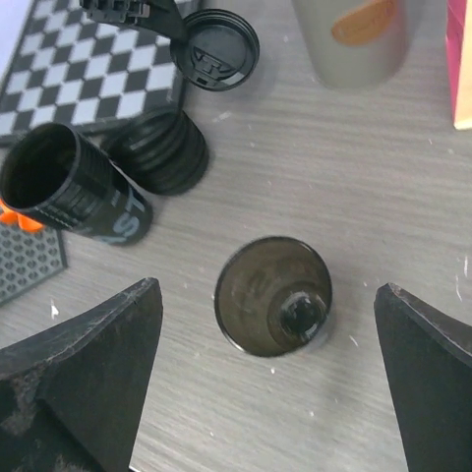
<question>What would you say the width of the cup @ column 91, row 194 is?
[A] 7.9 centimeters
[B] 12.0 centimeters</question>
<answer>A</answer>
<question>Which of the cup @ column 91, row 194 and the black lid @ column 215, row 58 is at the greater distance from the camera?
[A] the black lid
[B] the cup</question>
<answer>A</answer>
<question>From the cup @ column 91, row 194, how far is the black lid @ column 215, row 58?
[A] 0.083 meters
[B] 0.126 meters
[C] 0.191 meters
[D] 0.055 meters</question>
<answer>C</answer>
